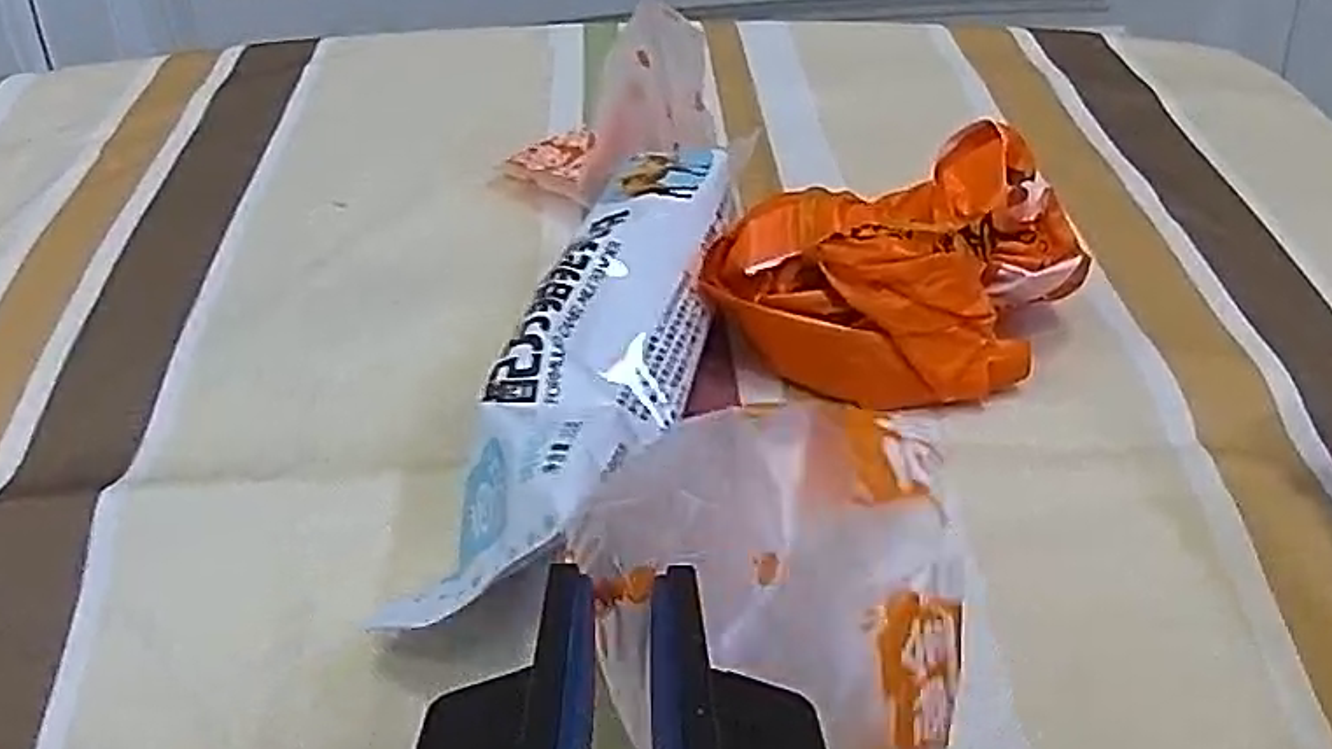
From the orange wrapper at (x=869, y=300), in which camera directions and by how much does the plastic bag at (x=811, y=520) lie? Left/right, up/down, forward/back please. 23 mm left, then 31 mm down, then 67 mm back
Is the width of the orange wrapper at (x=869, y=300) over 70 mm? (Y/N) N
